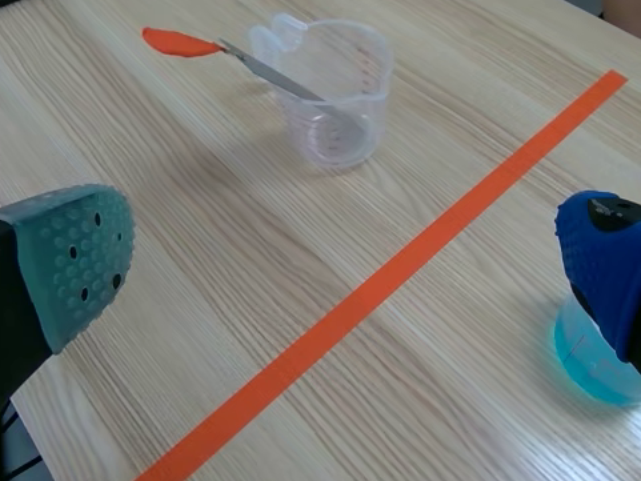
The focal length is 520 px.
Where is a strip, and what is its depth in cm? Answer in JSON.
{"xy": [179, 464], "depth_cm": 29.9}
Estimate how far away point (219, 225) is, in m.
0.395
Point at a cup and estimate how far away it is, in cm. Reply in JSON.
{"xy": [341, 59], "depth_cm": 42.5}
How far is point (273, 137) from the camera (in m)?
0.446
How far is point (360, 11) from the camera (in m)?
0.552
